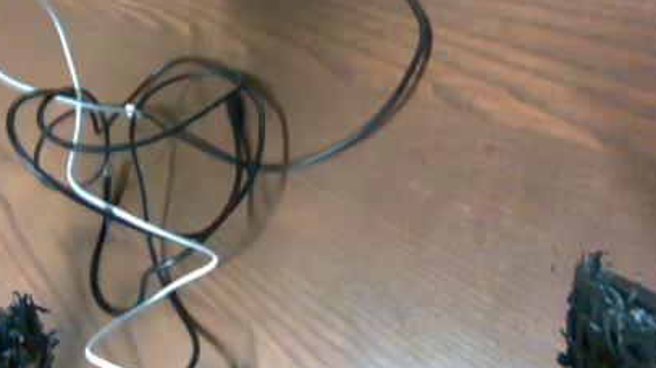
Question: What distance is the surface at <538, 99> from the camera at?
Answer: 29.0 centimetres.

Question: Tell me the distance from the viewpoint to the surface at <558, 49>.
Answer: 29.3 centimetres.

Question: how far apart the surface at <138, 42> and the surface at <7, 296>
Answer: 27.4 centimetres.

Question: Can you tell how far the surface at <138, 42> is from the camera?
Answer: 50.3 centimetres.

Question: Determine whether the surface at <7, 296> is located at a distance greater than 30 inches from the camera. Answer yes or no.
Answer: No.

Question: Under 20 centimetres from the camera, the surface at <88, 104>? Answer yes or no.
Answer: No.

